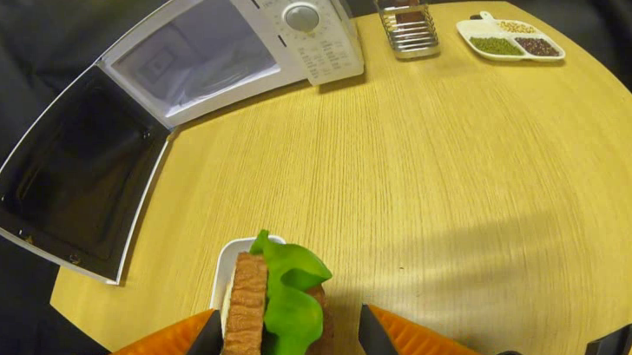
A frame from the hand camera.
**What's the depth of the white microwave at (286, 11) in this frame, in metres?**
0.284

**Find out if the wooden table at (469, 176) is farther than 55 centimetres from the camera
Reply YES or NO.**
NO

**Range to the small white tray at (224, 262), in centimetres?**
24.5

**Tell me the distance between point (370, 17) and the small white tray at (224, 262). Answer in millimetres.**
638

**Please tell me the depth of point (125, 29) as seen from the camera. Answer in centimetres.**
57.0

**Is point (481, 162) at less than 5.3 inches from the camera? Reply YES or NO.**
NO

